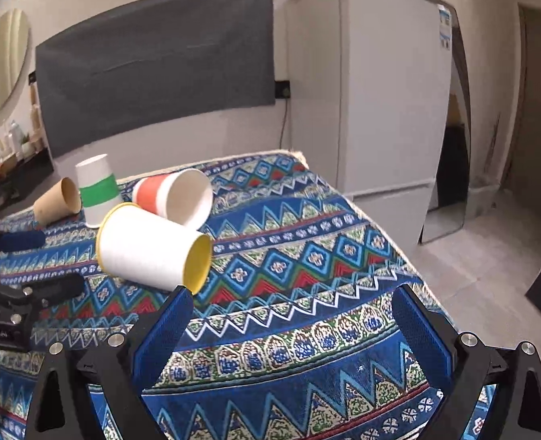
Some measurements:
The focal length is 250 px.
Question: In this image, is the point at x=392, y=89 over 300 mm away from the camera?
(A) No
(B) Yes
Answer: B

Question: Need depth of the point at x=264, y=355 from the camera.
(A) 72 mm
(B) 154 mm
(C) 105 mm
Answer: B

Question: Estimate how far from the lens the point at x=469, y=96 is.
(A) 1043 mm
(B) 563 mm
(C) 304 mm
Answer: A

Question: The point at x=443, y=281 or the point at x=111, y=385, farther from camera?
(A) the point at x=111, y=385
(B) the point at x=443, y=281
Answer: B

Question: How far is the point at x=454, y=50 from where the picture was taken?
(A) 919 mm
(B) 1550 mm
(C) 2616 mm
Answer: A

